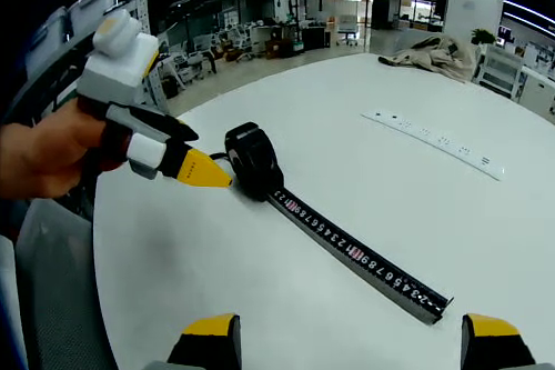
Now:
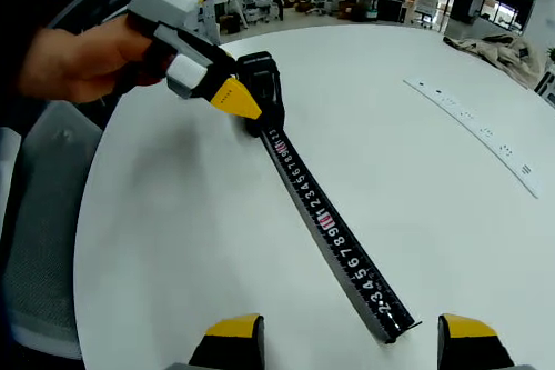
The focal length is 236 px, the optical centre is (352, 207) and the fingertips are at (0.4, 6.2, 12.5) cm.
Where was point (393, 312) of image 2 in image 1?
[431, 300]
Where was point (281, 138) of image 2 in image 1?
[288, 197]
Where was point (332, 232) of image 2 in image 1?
[364, 260]
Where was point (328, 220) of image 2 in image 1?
[357, 252]
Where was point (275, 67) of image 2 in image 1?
[264, 135]
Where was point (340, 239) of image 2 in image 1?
[372, 263]
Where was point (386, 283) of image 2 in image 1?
[418, 281]
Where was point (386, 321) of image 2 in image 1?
[429, 307]
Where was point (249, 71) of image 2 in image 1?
[244, 145]
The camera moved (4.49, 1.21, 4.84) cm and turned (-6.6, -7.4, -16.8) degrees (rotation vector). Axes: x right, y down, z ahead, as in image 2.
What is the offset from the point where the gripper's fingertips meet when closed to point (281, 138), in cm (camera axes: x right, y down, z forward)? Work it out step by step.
In image 1: (288, 197)
Lens distortion: too large to triangulate
Depth ≈ 23.6 cm
Right of the camera ≈ -7.6 cm
Down from the camera ≈ -7.4 cm
Offset = (right, down, depth) - fingertips = (-7.6, -7.4, 23.6) - (0.4, 6.2, 12.5) = (-8.0, -13.6, 11.1) cm
Would closing now pinch that exact spot? no
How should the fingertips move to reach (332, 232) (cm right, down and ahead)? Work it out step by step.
In image 1: (364, 260)
Lens distortion: small
Corrected for the turn = (364, 260) rotated by (6.6, 7.4, 16.8) degrees = (382, 238)
Disparity in x = 382 - 332 = 50 px
Pixels from centre = 382 - 352 = 30 px
Depth = (focal length · move right - pixels from centre · move ahead) / disparity = (236 · 4.49 - 30 · 4.84) / 50 = (1059.64 - 145.2) / 50 = 914.44 / 50 = 18.3 cm
Right of the camera = (x - centre x) · depth / focal length = (332 - 352) · 18.3 / 236 = -1.6 cm
Down from the camera = (y - centre y) · depth / focal length = (232 - 207) · 18.3 / 236 = 1.9 cm
Offset = (right, down, depth) - fingertips = (-1.6, 1.9, 18.3) - (0.4, 6.2, 12.5) = (-2.0, -4.3, 5.8) cm
Would closing now pinch that exact spot? no
